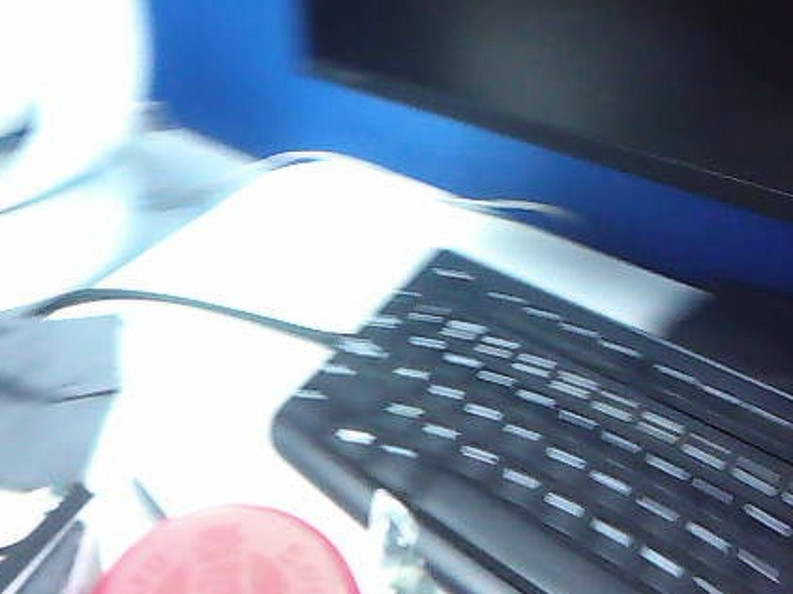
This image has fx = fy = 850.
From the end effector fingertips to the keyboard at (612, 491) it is 28 centimetres.
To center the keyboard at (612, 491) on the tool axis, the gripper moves 12 centimetres to the right and 19 centimetres down.
